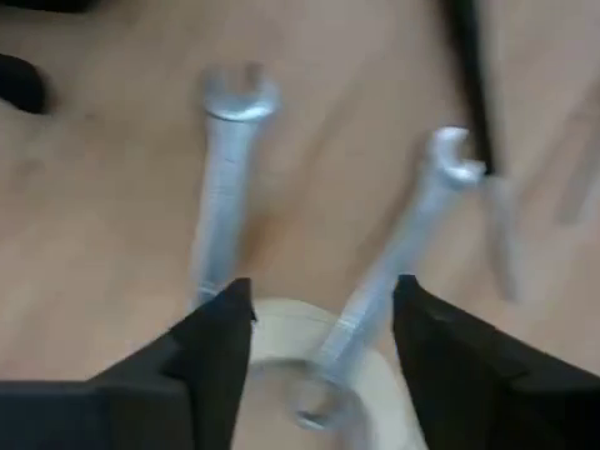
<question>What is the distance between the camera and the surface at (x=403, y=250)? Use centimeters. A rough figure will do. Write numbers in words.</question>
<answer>Seventeen centimetres.</answer>
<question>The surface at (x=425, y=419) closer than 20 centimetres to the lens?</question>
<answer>Yes.</answer>
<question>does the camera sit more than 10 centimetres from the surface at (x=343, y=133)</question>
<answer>Yes.</answer>
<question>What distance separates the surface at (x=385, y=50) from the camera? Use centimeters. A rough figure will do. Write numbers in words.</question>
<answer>Sixteen centimetres.</answer>
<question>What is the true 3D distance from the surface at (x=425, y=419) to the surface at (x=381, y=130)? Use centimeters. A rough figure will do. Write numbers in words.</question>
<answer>Eleven centimetres.</answer>
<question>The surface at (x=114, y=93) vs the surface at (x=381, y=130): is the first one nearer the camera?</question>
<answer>Yes.</answer>
